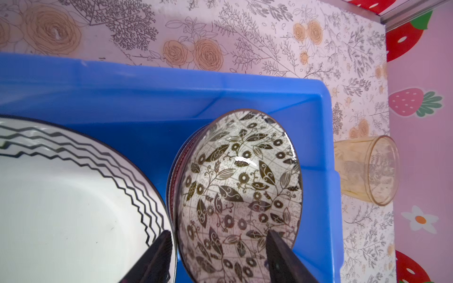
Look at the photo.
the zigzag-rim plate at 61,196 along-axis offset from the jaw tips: 4 cm.
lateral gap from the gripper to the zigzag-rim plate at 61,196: 12 cm left.
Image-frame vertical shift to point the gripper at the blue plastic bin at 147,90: Up.
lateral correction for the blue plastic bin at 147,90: Left.
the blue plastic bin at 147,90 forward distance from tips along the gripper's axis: 3 cm.
